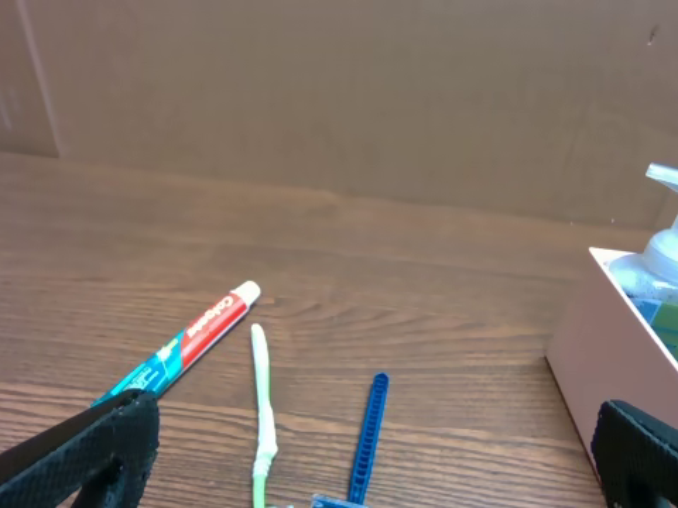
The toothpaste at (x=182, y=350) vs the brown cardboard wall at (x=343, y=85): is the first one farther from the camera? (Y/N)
N
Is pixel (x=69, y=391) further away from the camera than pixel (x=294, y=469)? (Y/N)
Y
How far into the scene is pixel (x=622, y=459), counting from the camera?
8.1 cm
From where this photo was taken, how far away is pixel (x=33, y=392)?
30.5 cm
